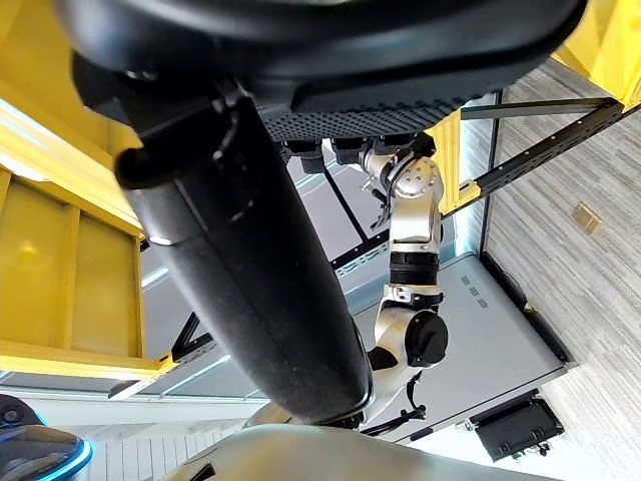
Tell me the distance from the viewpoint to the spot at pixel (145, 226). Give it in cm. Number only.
5.7

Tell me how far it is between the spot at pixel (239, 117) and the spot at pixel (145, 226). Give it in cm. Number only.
2.7

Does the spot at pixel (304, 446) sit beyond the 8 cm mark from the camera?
Yep

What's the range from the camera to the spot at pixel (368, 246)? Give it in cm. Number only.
70.5

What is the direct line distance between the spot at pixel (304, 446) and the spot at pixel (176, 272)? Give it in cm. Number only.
12.4

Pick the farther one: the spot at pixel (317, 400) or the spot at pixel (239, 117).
spot at pixel (317, 400)

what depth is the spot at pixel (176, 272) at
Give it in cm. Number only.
6.0

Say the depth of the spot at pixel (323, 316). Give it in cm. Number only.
7.2

